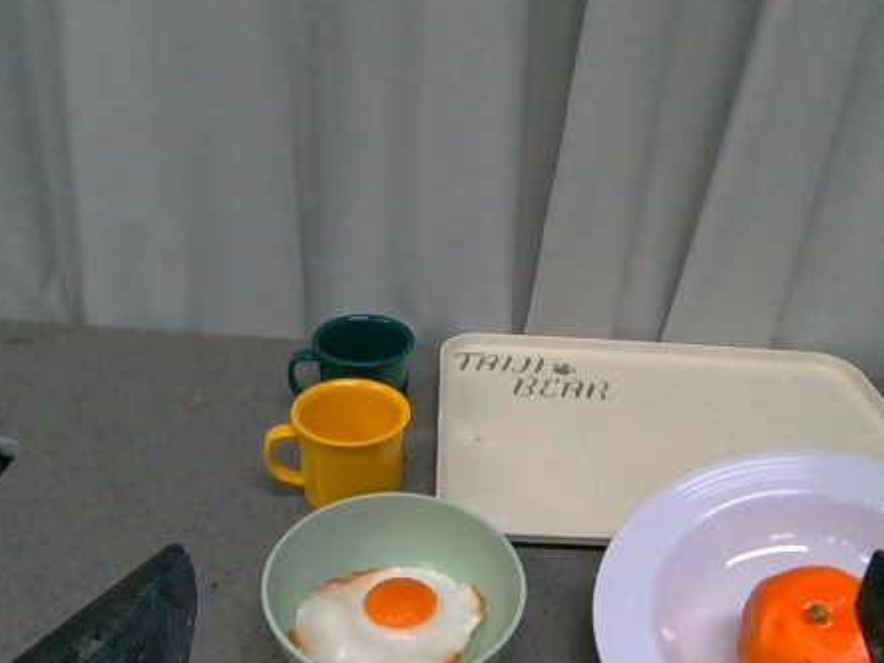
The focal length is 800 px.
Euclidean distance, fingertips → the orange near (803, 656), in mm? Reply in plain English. The distance separating the orange near (803, 656) from the fingertips is 321 millimetres.
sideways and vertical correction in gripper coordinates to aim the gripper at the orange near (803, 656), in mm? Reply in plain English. To center the orange near (803, 656) on the tool axis, the gripper moves 156 millimetres to the right and 209 millimetres down.
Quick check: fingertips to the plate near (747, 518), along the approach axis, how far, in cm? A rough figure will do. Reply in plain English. The forward offset of the plate near (747, 518) from the gripper's fingertips along the gripper's pointing direction is 31 centimetres.
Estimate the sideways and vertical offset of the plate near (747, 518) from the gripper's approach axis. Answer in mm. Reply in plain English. The sideways and vertical offset from the gripper's axis to the plate near (747, 518) is 173 millimetres to the right and 221 millimetres down.
